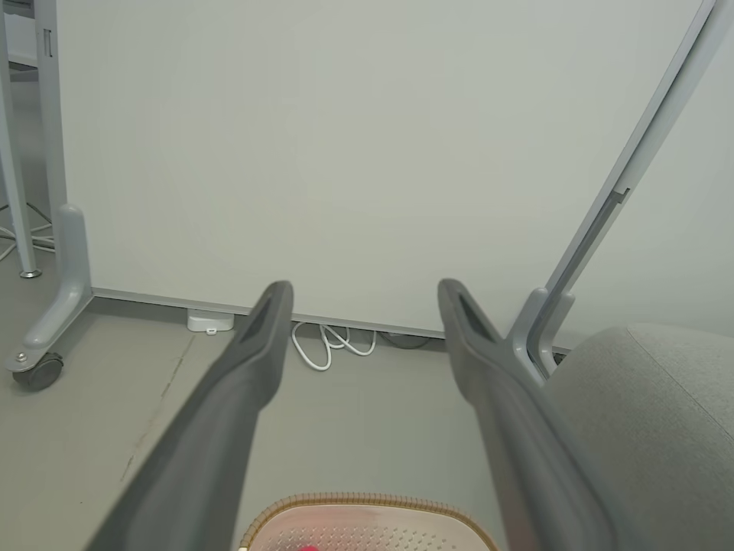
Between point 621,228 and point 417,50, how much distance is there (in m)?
0.581

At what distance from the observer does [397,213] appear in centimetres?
70.6

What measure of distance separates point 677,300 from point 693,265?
0.340ft

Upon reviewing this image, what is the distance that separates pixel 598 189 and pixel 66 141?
95.7 cm

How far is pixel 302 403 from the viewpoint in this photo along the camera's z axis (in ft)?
2.329

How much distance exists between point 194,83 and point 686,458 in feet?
2.717

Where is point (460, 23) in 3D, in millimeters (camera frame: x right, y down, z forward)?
(144, -387, 546)

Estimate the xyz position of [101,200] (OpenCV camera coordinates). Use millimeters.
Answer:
(-452, -128, 633)

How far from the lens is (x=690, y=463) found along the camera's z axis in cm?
41.0

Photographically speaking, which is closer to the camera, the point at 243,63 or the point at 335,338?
the point at 243,63

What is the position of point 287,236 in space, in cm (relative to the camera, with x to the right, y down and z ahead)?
(-15.0, -7.5, 70.6)

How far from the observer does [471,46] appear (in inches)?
22.22

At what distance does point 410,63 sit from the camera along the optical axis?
57.0 cm

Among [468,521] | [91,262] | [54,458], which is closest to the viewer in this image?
[468,521]

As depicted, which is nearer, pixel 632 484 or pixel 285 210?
pixel 632 484

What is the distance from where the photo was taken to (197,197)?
0.648 m

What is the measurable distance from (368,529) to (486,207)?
0.567 m

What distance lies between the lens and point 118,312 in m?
0.787

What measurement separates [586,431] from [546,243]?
386 mm

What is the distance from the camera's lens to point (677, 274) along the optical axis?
85.5 cm

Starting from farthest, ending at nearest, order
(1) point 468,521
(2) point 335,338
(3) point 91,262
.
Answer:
(2) point 335,338
(3) point 91,262
(1) point 468,521

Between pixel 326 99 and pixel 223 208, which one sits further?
pixel 223 208

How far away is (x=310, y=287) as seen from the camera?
0.775 meters
